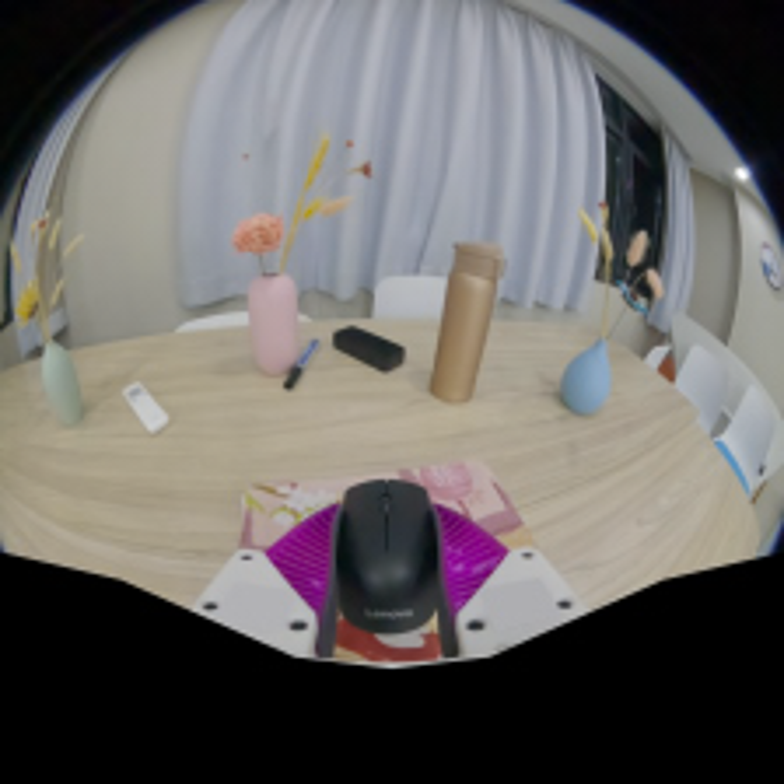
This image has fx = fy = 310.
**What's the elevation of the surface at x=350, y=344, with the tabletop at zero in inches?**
0.9 inches.

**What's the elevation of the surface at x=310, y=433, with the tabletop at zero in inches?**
0.0 inches.

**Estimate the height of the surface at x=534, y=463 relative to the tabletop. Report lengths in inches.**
0.0 inches.

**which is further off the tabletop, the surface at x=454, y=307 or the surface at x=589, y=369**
The surface at x=454, y=307.

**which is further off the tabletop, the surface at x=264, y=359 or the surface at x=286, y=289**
The surface at x=286, y=289.

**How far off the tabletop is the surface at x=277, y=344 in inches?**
2.2 inches.

